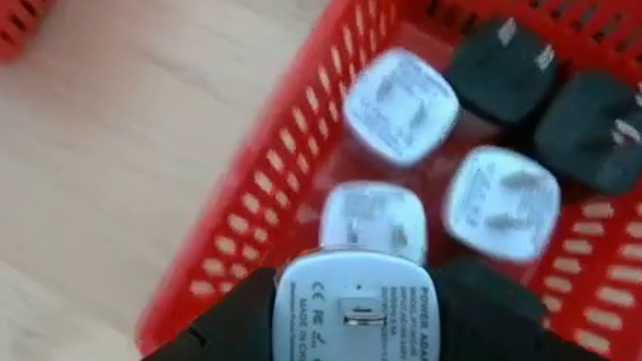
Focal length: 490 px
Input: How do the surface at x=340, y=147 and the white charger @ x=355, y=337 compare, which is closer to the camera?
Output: It's the white charger @ x=355, y=337.
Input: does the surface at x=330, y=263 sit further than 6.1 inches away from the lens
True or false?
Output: false
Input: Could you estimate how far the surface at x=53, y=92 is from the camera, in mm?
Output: Maybe 185 millimetres.
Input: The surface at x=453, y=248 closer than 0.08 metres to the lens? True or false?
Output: false
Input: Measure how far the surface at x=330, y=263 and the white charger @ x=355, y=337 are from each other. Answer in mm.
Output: ~13 millimetres
